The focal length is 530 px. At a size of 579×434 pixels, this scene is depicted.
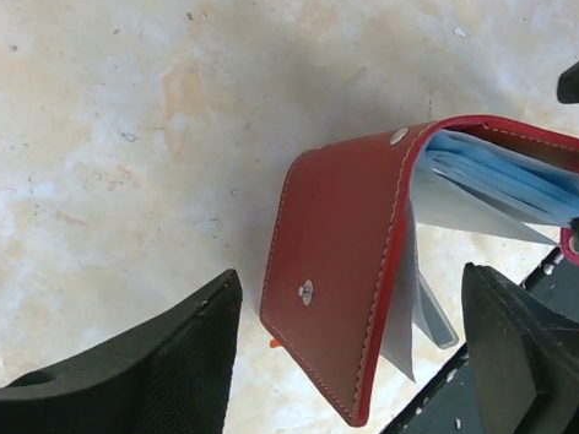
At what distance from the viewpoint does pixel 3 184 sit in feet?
0.69

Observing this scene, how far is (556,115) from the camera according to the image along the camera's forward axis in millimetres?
259

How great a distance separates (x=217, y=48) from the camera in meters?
0.22

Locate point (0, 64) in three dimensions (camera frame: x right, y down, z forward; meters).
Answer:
(-0.104, -0.056, 0.207)

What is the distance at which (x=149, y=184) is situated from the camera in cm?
22.2

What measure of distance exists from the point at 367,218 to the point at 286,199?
8.1 centimetres

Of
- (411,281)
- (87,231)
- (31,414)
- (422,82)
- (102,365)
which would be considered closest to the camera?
(31,414)

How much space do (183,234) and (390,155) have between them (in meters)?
0.11

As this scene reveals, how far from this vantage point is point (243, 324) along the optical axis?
0.24 meters

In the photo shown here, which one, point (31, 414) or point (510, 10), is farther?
point (510, 10)

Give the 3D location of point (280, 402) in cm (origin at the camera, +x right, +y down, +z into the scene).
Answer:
(-0.3, 8.4, 24.3)

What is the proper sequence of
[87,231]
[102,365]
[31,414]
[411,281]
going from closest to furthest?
[31,414] → [102,365] → [411,281] → [87,231]

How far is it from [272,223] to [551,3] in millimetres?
179

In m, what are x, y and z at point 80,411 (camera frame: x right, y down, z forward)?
(-0.024, 0.023, 0.066)

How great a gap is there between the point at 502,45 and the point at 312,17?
3.81 inches

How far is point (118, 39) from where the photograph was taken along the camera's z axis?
21.4 centimetres

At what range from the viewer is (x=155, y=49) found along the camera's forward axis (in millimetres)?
217

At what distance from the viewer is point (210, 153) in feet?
0.74

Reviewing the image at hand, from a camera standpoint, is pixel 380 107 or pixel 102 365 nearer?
pixel 102 365

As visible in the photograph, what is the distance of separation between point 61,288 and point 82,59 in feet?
0.29

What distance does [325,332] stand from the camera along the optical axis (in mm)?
162

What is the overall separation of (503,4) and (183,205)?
7.04 inches

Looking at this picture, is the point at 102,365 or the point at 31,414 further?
the point at 102,365
